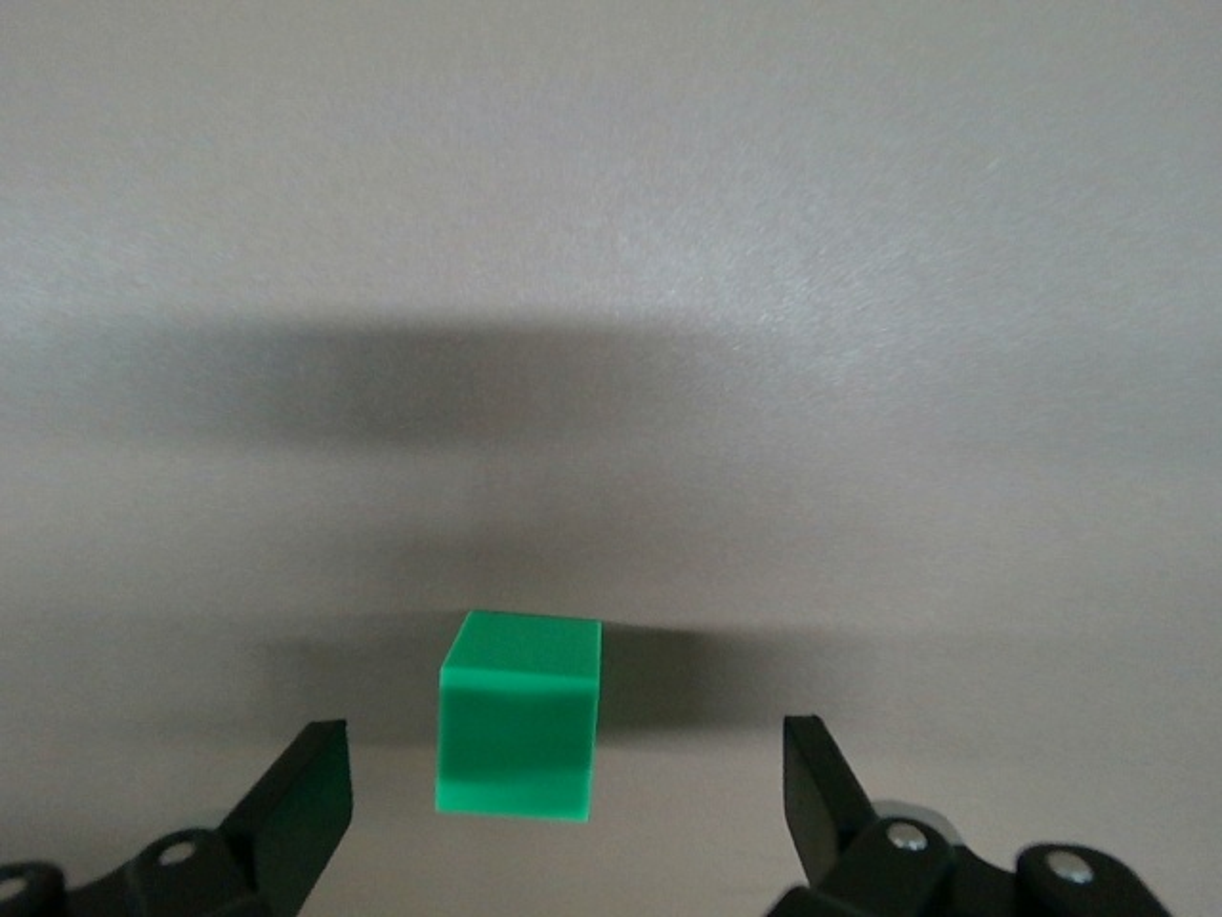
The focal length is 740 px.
[INFO] the green cube at (520, 715) est. width: 35 mm.
[INFO] viewer distance to the green cube at (520, 715): 159 mm.
